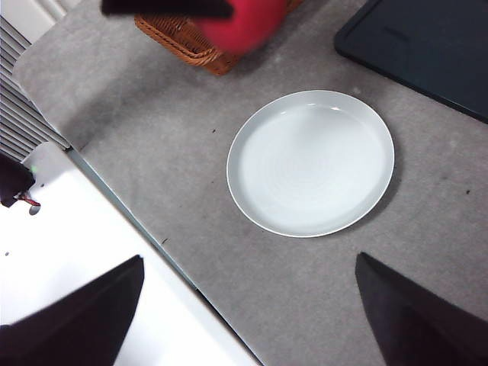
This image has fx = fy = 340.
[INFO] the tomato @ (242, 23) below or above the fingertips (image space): above
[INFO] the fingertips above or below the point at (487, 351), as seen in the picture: above
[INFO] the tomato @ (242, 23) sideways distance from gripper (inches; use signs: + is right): -0.2
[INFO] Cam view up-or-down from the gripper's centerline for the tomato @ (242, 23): up
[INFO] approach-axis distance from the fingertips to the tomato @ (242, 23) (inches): 5.8
